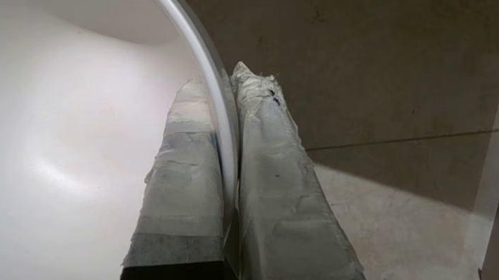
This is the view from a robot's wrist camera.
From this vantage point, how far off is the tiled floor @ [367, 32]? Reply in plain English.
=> Relative to the camera, the tiled floor @ [367, 32] sits at a depth of 0.634 m.
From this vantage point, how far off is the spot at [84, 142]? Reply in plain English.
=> Relative to the camera, the spot at [84, 142] sits at a depth of 0.160 m.
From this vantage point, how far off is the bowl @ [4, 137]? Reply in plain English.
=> Relative to the camera, the bowl @ [4, 137] sits at a depth of 0.153 m.
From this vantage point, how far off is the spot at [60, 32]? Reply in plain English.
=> Relative to the camera, the spot at [60, 32] sits at a depth of 0.146 m.
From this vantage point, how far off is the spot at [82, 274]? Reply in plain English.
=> Relative to the camera, the spot at [82, 274] sits at a depth of 0.149 m.
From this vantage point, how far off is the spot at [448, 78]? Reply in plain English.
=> Relative to the camera, the spot at [448, 78] sits at a depth of 0.625 m.
